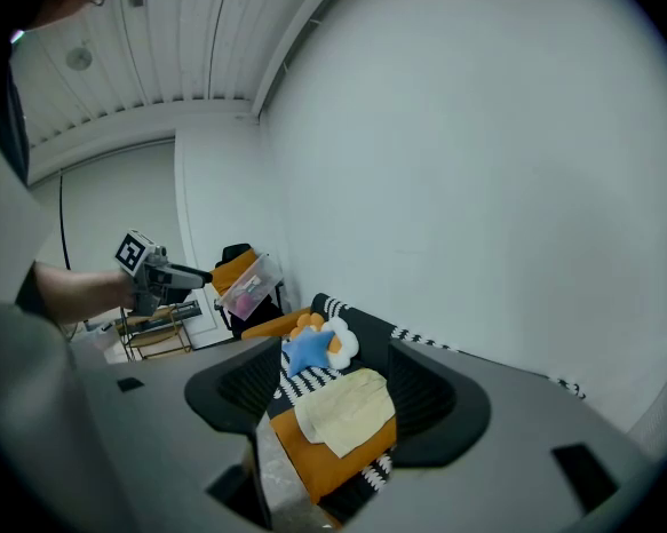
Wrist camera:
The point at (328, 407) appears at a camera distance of 22.9 in.
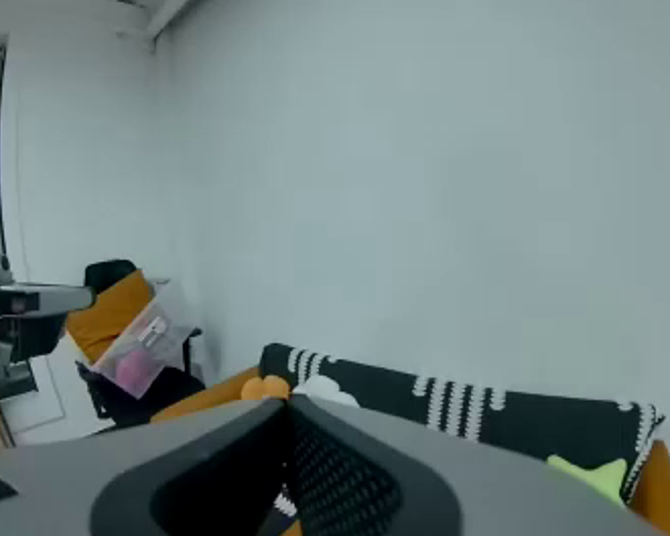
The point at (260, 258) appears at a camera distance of 60.3 in.
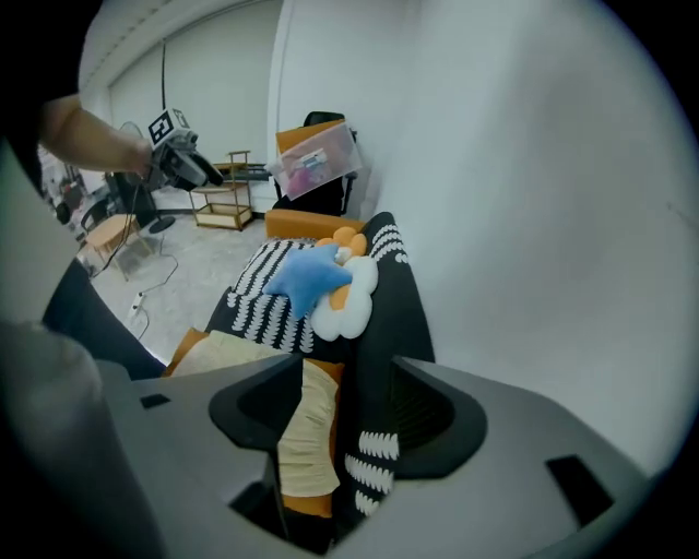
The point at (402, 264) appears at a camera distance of 19.0 in.
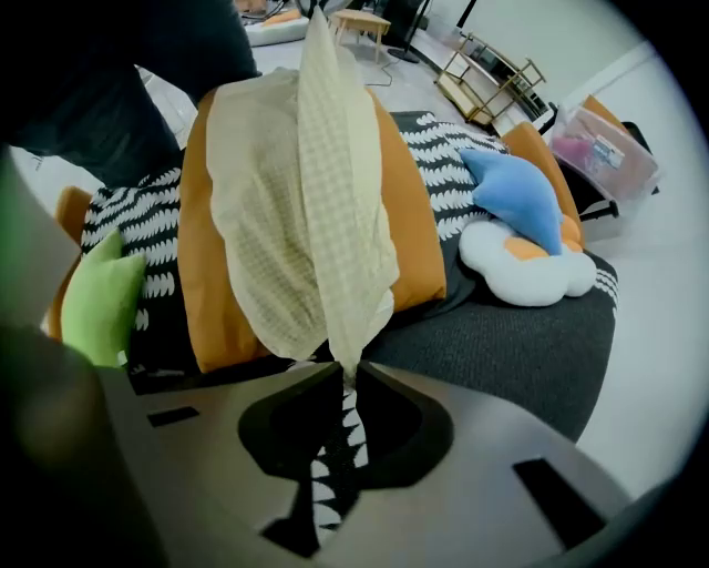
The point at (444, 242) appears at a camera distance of 12.8 in.
